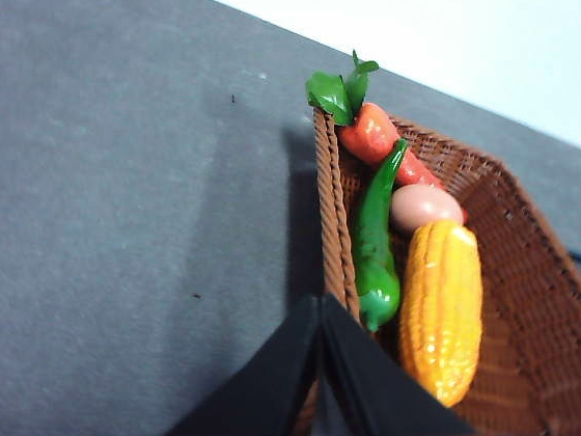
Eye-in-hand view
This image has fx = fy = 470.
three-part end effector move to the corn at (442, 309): right by 0.064 m, down by 0.075 m, forward by 0.109 m
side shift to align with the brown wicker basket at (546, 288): right by 0.160 m
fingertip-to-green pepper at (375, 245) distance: 0.179 m
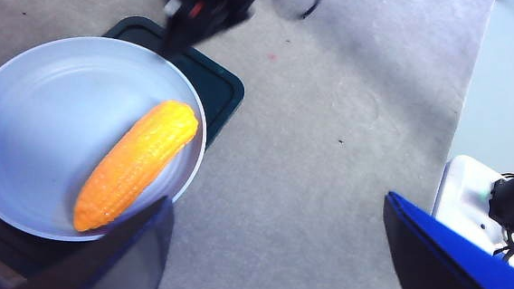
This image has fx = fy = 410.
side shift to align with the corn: left by 0.125 m
